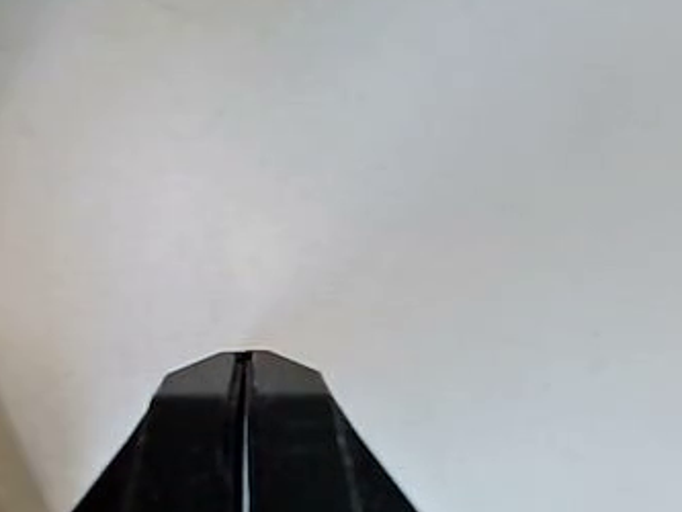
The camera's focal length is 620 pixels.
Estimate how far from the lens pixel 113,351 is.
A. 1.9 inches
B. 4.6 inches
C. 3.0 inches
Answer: B.
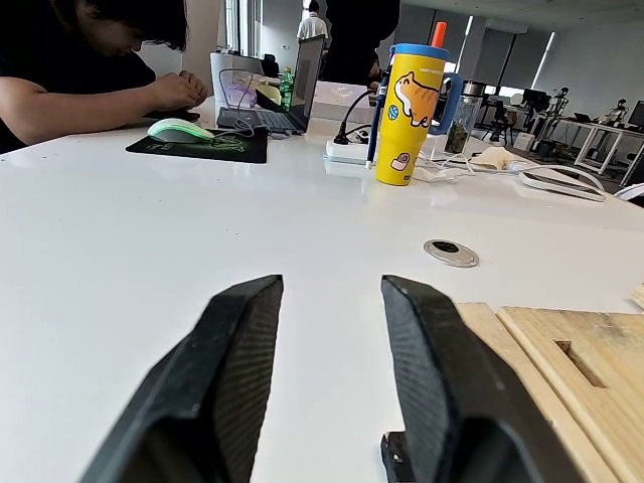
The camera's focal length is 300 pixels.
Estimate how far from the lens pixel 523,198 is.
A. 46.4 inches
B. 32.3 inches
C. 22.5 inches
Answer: C.
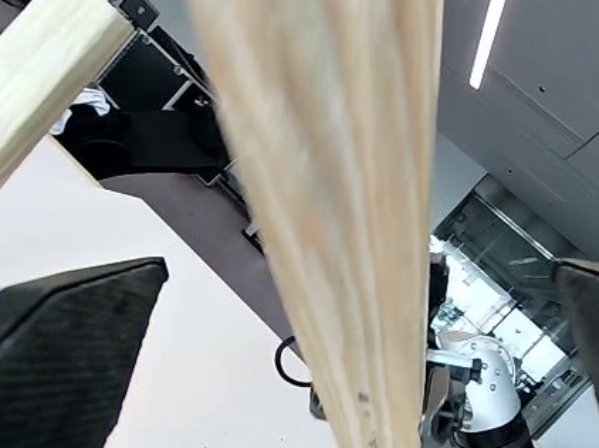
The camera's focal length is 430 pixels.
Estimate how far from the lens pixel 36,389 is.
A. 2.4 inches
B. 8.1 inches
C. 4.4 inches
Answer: A.
